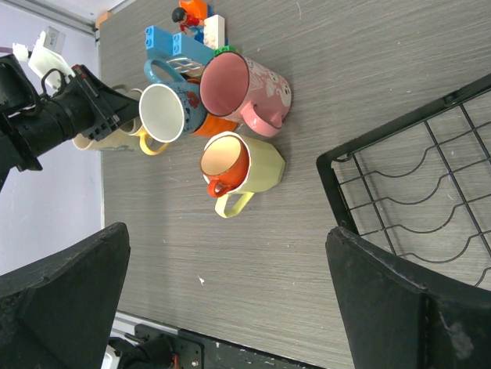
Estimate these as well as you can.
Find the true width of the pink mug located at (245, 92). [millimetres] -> 82 mm
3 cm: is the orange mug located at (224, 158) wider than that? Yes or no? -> yes
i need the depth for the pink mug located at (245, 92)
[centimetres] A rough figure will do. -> 42 cm
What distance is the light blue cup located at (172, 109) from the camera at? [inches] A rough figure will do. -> 19 in
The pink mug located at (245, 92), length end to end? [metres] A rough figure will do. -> 0.13 m
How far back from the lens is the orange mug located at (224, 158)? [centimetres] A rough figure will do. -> 44 cm
